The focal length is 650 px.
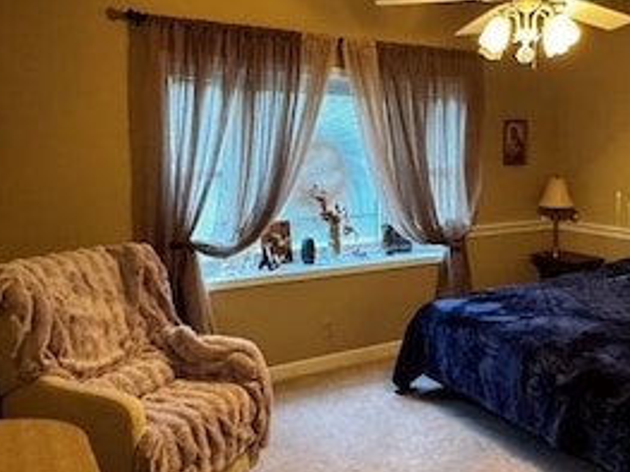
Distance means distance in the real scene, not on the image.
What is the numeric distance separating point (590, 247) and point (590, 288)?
4.05 feet

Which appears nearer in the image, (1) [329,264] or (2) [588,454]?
(2) [588,454]

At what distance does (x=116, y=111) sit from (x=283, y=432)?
6.20 ft

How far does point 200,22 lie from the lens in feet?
11.6

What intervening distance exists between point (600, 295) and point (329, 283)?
1664mm

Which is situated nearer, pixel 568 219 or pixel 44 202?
pixel 44 202

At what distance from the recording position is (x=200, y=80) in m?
3.55

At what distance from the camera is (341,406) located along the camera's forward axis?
370 centimetres

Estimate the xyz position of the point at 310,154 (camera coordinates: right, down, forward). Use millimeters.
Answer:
(-2, -543, 4212)

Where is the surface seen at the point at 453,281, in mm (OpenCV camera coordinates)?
(1017, 313, 4529)

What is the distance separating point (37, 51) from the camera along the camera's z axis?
130 inches

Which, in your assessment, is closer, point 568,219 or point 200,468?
point 200,468

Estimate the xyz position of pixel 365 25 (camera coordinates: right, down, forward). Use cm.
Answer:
(35, -137, 408)

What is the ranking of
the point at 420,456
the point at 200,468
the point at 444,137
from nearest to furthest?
the point at 200,468
the point at 420,456
the point at 444,137

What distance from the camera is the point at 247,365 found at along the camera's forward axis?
2898mm

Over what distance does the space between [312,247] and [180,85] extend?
52.4 inches

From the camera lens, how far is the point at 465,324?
3.34 metres

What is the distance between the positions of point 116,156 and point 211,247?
708mm

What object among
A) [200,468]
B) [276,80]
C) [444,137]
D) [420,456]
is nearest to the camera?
[200,468]

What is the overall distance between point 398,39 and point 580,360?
244cm

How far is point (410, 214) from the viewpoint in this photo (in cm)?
435

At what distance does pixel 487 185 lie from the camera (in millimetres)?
4761

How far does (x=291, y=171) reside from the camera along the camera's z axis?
3.86 m
